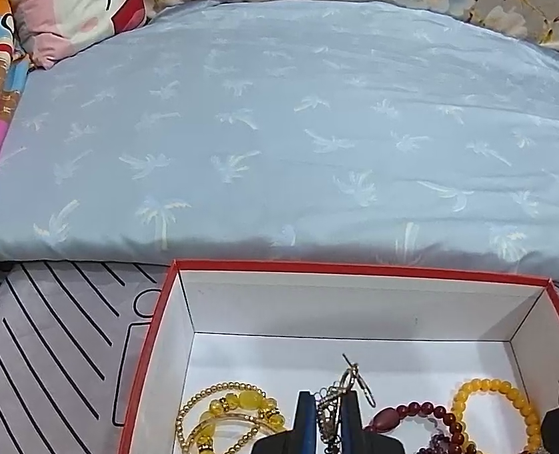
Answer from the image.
How far off is the point at (203, 34) from whoever took this picture?

70.9 cm

Tell me how far into the scene the point at (243, 439) sits, measured from the camera.

20.0 cm

Could you figure out which of the point at (211, 423) and the point at (161, 47) is farther away?

the point at (161, 47)

i need the depth for the point at (399, 245)

27.9 cm

Please estimate how far the point at (56, 55) lies from the point at (399, 245).

69.2 cm

Depth-wise, which is further back, the point at (543, 226) or the point at (56, 55)?

the point at (56, 55)

